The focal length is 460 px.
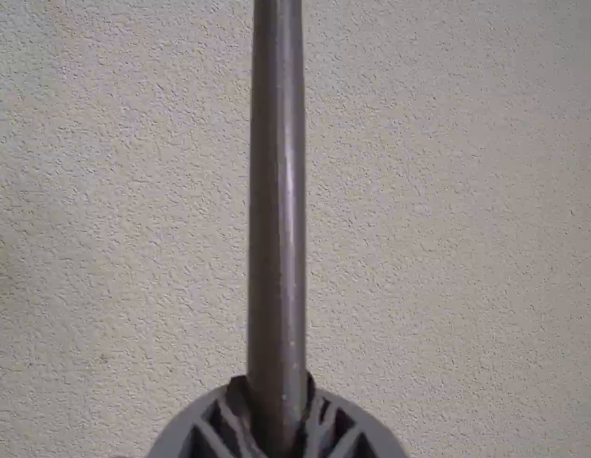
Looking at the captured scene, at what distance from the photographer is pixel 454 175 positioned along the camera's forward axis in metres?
0.373

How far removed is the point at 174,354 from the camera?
0.287 meters

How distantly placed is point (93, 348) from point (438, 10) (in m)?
0.371

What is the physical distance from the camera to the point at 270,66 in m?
0.114

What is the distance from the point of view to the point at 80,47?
27.4cm

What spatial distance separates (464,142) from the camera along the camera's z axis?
0.379 m

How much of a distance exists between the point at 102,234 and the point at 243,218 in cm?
9.2

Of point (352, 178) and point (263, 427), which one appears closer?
point (263, 427)

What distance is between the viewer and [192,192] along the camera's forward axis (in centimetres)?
29.7

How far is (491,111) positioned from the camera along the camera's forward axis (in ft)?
1.286

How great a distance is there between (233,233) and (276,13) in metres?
0.202

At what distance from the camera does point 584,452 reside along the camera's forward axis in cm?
42.5

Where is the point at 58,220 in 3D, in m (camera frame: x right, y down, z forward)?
(-0.143, -0.007, 0.265)

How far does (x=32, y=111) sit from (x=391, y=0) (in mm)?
277

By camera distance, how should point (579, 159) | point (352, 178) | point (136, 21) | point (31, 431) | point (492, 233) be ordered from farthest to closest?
point (579, 159) → point (492, 233) → point (352, 178) → point (136, 21) → point (31, 431)

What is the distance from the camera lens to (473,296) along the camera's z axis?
1.231 feet

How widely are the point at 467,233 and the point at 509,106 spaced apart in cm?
12.4

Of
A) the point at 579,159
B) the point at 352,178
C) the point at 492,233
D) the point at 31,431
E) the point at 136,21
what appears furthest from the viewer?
the point at 579,159

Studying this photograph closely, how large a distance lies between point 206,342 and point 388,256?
15.0cm

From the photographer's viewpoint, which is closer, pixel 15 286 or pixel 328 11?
pixel 15 286

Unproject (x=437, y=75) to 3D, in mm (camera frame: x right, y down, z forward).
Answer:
(116, -126, 373)

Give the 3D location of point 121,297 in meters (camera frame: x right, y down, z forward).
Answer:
(-0.109, 0.042, 0.276)
